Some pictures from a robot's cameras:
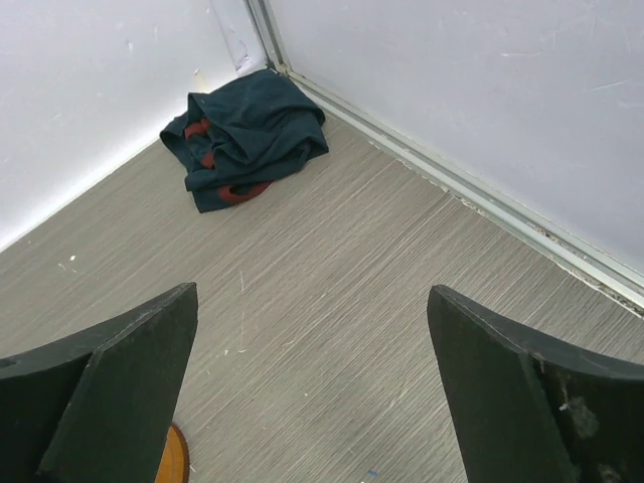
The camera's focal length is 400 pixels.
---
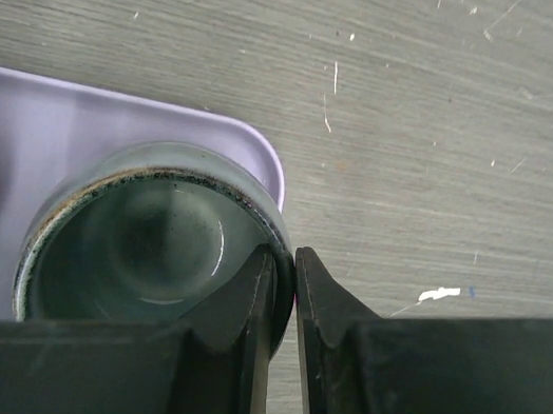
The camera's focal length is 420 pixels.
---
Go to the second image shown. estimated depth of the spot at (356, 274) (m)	0.243
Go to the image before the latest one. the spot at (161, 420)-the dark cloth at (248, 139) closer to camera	spot at (161, 420)
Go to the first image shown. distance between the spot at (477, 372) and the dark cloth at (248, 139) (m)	0.411
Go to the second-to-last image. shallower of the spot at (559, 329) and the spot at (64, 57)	spot at (559, 329)
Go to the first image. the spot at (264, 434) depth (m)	0.354
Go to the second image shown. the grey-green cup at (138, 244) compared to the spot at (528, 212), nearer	grey-green cup at (138, 244)
